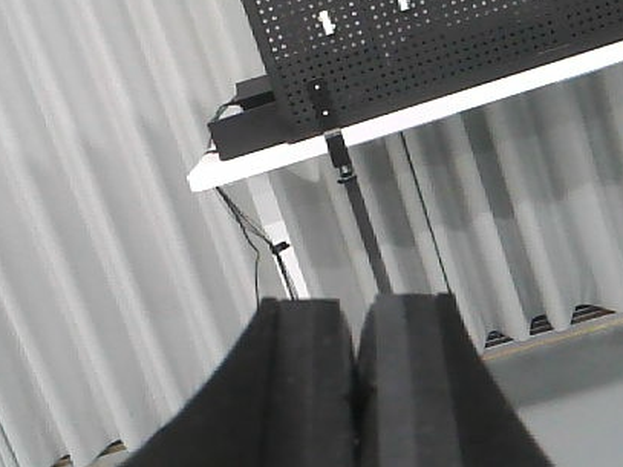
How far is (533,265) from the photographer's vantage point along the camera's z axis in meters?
1.96

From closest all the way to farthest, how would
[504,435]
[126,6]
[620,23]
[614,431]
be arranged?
[504,435]
[620,23]
[614,431]
[126,6]

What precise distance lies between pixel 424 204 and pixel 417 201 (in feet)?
0.07

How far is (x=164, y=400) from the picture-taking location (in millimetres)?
2138

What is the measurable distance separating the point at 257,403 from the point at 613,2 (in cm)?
123.8

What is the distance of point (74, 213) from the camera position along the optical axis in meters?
1.95

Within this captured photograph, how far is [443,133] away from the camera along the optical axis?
1.86 metres

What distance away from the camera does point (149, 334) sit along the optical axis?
2.04 metres

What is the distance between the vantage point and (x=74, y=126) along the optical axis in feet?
6.08

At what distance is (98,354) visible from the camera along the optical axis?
2076mm

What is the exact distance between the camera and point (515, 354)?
199.3 cm

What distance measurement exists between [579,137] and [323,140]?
2.861 ft

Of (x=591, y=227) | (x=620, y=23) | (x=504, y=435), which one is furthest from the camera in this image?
(x=591, y=227)

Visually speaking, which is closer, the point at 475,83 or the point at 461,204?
the point at 475,83

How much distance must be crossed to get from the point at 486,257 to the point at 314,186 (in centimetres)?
48.3

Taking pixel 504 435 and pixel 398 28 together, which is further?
pixel 398 28

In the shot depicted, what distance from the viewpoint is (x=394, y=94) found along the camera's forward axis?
1218 mm

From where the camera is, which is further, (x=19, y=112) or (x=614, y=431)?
(x=19, y=112)

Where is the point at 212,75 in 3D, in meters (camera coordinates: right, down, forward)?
(-0.240, -0.379, 1.806)

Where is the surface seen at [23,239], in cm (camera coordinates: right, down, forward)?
(-73.2, 1.1, 199.8)

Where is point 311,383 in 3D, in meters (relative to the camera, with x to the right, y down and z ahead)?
(0.000, 0.018, 0.096)

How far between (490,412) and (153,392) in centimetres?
214.0

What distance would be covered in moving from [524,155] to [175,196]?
0.88 metres
